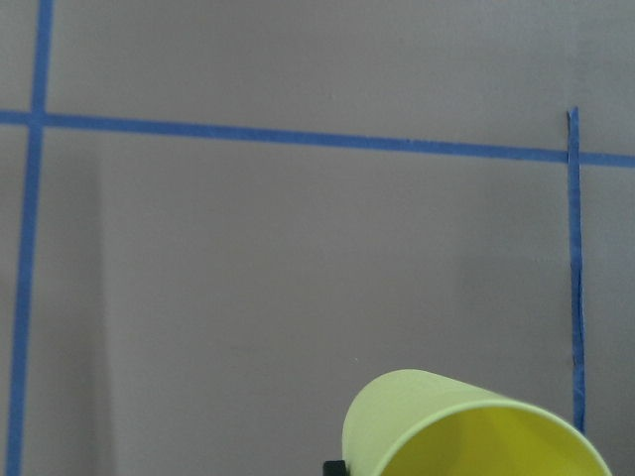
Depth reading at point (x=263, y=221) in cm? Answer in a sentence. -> The range from the camera to point (x=263, y=221) is 33.3 cm.
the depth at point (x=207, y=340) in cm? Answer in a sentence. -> The range from the camera to point (x=207, y=340) is 32.2 cm.
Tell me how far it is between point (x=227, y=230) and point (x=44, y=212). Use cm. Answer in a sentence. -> Point (x=227, y=230) and point (x=44, y=212) sit about 12.5 cm from each other.
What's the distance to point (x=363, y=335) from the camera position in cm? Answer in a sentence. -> Point (x=363, y=335) lies at roughly 33.5 cm from the camera.
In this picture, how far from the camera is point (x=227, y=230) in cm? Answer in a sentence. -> Point (x=227, y=230) lies at roughly 33.0 cm from the camera.
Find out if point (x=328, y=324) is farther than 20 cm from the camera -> yes
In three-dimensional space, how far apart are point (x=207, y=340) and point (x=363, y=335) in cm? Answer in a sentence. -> The real-world distance between point (x=207, y=340) and point (x=363, y=335) is approximately 11.1 cm.
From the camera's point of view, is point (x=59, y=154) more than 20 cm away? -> yes
